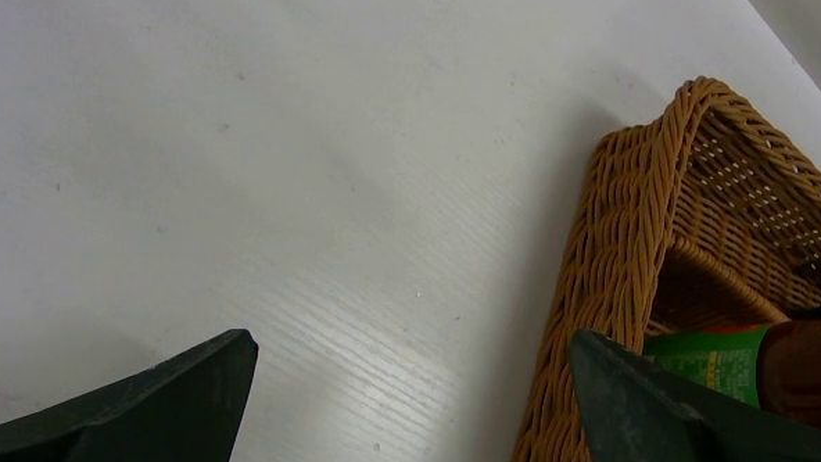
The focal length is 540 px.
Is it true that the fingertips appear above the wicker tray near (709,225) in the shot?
no
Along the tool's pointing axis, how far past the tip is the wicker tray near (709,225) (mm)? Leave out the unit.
163
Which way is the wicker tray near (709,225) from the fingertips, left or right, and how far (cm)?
18.4 right
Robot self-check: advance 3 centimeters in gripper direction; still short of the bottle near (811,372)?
no
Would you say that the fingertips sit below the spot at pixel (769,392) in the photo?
no
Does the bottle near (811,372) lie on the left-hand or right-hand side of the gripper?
right
